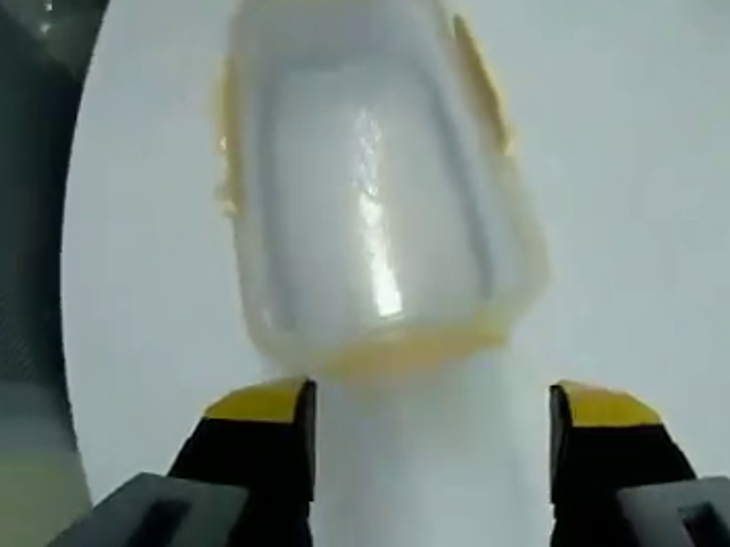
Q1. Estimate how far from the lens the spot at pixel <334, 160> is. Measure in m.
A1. Around 0.232 m.

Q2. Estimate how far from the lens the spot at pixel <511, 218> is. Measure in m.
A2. Around 0.219 m.

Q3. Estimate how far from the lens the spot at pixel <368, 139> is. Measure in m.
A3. Around 0.234 m.

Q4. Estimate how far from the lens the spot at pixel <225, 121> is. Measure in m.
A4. Around 0.243 m.

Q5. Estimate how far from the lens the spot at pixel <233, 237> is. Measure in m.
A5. Around 0.226 m.

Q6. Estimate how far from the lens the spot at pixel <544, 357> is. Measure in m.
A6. Around 0.202 m.

